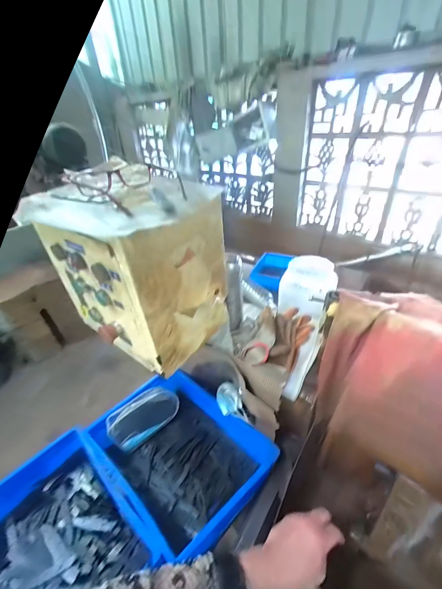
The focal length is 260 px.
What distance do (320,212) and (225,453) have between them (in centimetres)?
237.7

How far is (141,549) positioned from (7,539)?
11.05 inches

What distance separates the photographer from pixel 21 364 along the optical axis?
1.897 m

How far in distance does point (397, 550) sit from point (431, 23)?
8.842ft

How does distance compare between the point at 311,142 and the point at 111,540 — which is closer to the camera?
the point at 111,540

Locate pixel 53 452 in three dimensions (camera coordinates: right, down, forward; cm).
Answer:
(-43.1, 40.7, 68.1)

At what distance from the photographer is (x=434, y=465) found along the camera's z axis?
42.6 centimetres

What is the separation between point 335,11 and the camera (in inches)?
72.93

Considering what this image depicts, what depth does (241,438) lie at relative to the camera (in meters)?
0.749

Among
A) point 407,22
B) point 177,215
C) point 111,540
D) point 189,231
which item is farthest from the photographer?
point 407,22

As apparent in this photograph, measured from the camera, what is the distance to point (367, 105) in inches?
78.22

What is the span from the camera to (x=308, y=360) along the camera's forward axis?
643 millimetres

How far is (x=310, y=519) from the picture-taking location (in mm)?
417

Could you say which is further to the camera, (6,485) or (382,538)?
(6,485)

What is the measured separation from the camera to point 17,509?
623mm

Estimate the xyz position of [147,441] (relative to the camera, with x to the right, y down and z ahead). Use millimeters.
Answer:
(-208, 420, 754)

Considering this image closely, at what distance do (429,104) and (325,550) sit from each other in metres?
2.452

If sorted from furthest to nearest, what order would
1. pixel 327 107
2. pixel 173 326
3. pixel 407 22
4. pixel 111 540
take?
pixel 327 107 > pixel 407 22 > pixel 111 540 > pixel 173 326

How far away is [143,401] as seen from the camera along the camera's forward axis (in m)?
0.770

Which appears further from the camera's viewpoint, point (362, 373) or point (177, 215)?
point (362, 373)

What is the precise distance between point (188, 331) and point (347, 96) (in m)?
2.472

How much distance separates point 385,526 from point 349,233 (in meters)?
2.375

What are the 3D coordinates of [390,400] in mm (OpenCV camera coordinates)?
(299, 187, 467)
